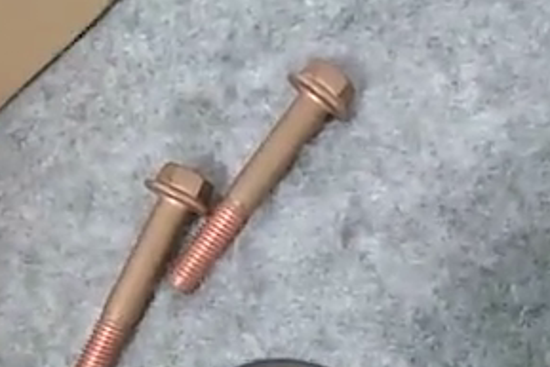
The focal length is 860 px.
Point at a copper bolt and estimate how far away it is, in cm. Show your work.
Location: (324, 90)
Edges: (180, 254), (340, 71)
Size in the image = √((340 - 180)² + (254 - 71)²) = 243 px
Physical size ≈ 6.8 cm
Depth = focal length · physical size / size in the image = 860 · 6.8 / 243 = 24.1 cm
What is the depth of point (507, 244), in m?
0.222
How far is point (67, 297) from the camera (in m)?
0.256
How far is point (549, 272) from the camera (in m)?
0.217
